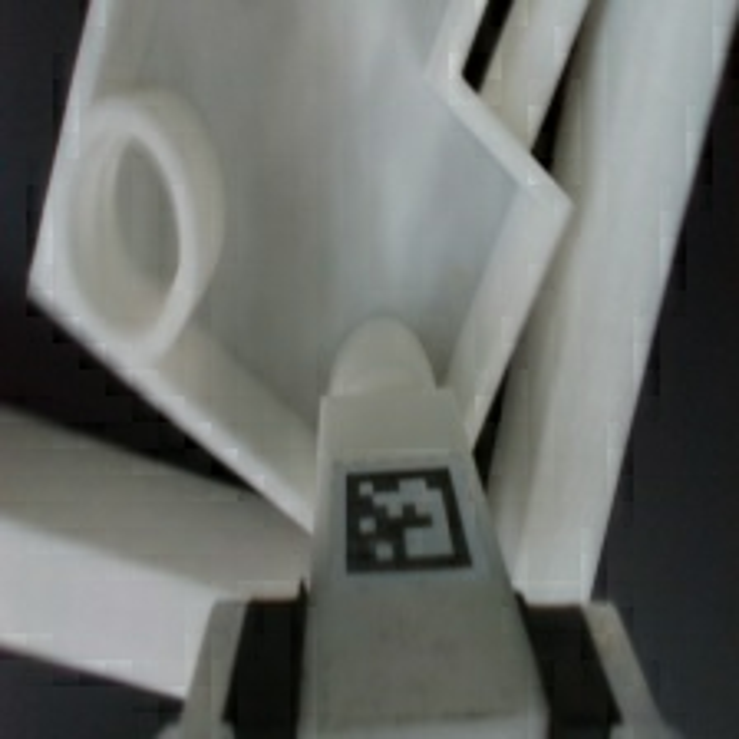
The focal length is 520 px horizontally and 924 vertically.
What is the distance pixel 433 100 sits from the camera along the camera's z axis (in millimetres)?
138

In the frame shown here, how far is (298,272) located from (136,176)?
0.04 metres

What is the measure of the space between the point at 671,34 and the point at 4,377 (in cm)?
18.0

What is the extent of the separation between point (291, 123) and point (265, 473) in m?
0.05

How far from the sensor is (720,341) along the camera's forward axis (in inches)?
6.07

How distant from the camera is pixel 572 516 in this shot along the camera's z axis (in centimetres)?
13.1

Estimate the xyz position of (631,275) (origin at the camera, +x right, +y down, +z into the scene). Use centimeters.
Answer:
(5.9, -1.1, 12.0)

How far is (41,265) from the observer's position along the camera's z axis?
5.60 inches

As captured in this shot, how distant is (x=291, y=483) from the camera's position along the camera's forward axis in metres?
0.14

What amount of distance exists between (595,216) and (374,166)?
0.183 ft

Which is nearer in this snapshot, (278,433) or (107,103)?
(107,103)

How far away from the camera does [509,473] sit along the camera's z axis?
0.15 m

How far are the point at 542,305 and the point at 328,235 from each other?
2.33 inches

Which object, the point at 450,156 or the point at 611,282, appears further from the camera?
the point at 450,156

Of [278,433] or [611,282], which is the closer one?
[611,282]

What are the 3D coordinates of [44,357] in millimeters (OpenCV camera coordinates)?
(-95, -1, 151)

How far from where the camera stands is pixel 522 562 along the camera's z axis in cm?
13.3

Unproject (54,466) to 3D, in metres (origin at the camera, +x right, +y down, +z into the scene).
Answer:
(-0.086, 0.016, 0.140)

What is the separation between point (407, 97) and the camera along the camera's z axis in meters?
0.14

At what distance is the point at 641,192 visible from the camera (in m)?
0.12

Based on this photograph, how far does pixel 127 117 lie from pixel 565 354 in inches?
4.41
